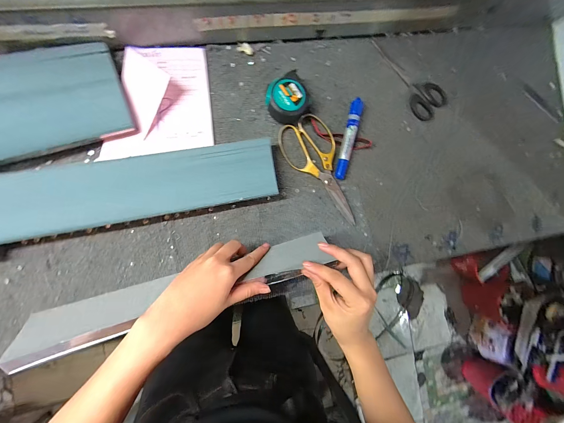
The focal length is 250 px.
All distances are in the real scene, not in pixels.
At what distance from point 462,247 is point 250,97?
47.1cm

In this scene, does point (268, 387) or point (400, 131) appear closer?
point (268, 387)

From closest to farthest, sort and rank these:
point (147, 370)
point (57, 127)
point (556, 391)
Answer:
point (147, 370)
point (57, 127)
point (556, 391)

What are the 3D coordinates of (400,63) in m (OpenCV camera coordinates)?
(0.218, -0.272, 0.453)

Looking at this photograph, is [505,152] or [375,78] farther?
[505,152]

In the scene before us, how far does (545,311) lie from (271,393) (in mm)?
1672

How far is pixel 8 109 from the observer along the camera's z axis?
0.33 m

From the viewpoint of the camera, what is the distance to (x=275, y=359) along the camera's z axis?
1.470ft

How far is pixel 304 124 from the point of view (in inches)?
16.39

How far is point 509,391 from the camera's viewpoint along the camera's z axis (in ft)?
4.70

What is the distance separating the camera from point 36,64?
0.33 m

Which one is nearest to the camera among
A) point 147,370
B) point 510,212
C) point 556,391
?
point 147,370

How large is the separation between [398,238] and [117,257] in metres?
0.47

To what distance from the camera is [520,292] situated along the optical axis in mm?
1467

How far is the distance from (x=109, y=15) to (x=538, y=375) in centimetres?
236.7

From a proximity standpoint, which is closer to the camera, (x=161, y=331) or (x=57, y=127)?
(x=161, y=331)

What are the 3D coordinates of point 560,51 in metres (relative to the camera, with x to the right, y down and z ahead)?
(0.576, -0.330, 0.509)

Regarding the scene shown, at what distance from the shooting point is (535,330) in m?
1.33

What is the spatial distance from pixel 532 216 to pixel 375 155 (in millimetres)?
353

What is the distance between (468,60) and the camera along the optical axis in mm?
474

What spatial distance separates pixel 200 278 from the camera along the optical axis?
0.28 meters

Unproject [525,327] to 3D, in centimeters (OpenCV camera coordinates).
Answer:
(135.5, 64.7, 137.0)

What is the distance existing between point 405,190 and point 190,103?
1.299 feet
